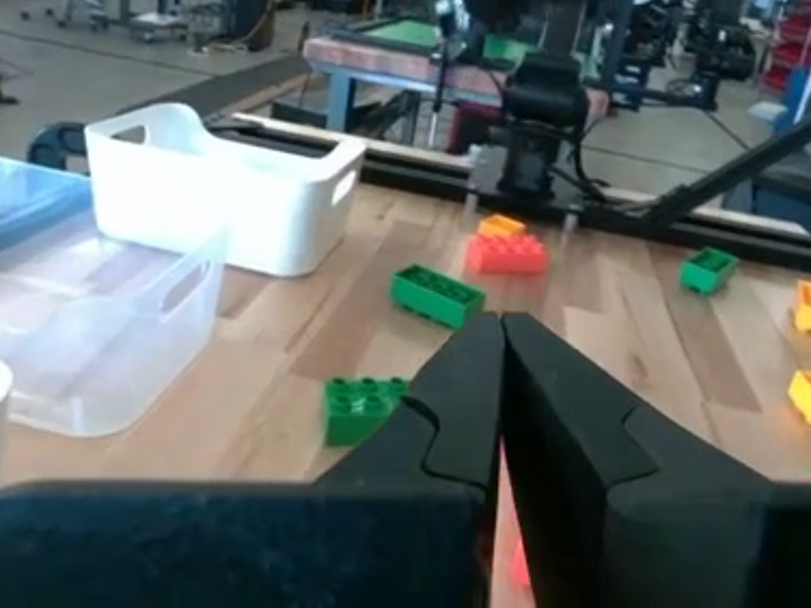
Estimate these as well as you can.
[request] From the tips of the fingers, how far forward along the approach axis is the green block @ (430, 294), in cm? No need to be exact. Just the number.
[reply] 35
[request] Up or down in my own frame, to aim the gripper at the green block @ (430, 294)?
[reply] down
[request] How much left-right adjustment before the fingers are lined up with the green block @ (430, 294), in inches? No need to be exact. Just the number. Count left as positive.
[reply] 1
